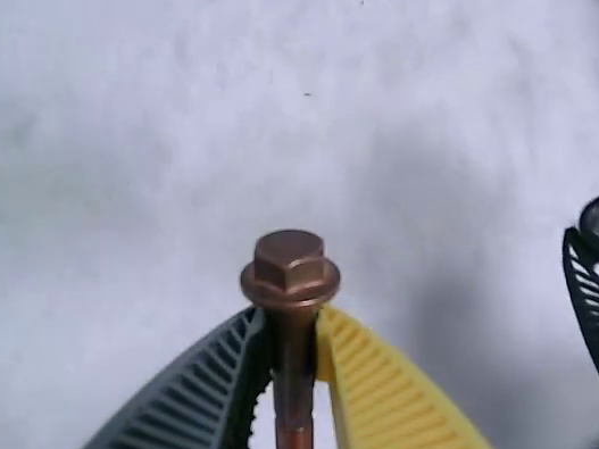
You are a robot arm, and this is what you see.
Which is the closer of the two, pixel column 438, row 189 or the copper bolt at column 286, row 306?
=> the copper bolt at column 286, row 306
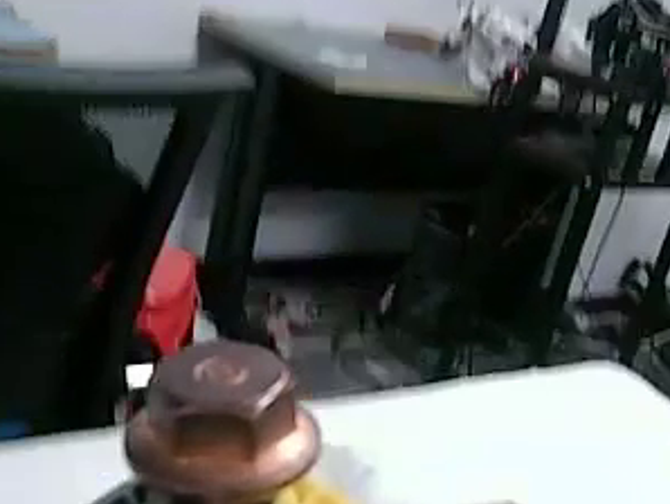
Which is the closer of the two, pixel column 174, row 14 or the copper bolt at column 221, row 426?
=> the copper bolt at column 221, row 426
